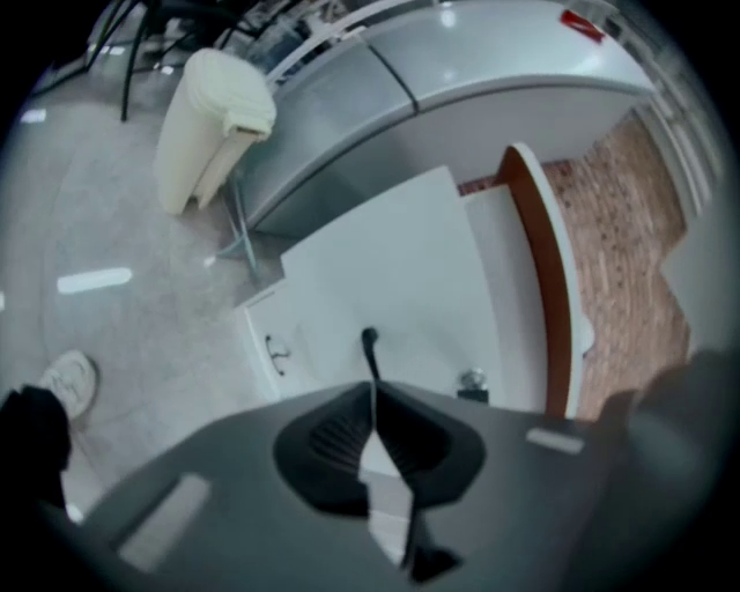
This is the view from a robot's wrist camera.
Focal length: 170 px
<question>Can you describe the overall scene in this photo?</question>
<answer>A wide, curved view looks down past a dark gripper at a white piece of furniture with an open drawer that has a reddish-brown inner face. Behind it are a long grey surface and a cream-coloured bin, with pale tiles on the left and a wood-look floor on the right. Part of a person's light shoe is visible at the left.</answer>
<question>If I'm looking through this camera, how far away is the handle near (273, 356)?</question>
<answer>40.2 centimetres</answer>
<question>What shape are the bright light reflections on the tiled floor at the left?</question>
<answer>Elongated strips</answer>
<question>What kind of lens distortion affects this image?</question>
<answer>It has strong fisheye distortion, with curved lines and dark corners.</answer>
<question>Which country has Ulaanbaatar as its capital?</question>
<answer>Ulaanbaatar is the capital of Mongolia.</answer>
